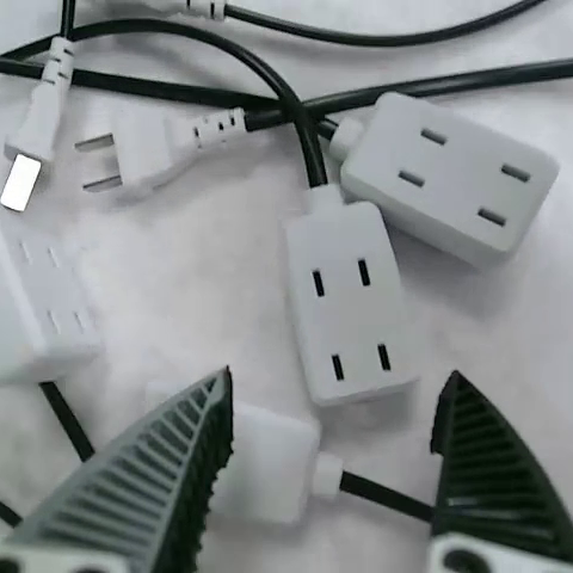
the white outlet block at (346, 300) actual length ... 5 centimeters.
the loose two-prong plug at (137, 156) observed depth ... 14 centimeters.
range the bench at (549, 359) to the white outlet block at (346, 300) ... 5 centimeters.
the white outlet block at (346, 300) breadth ... 3 centimeters.
the white outlet block at (346, 300) distance from viewpoint ... 14 centimeters.
